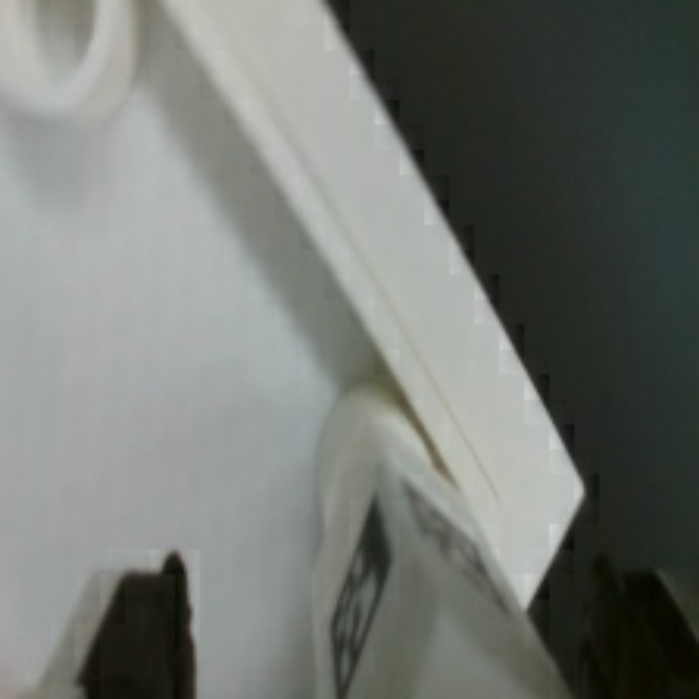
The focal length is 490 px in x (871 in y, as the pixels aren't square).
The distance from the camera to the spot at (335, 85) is 5.0 inches.
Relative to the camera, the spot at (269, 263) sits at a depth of 6.1 inches.
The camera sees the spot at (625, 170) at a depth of 6.9 inches.
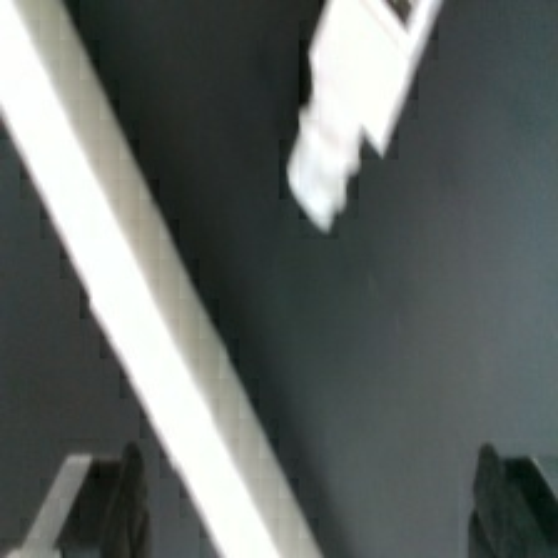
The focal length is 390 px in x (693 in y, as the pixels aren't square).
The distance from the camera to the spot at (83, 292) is 7.3 inches.
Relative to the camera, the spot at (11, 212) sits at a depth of 7.1 inches.
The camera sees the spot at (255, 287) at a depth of 7.0 inches.
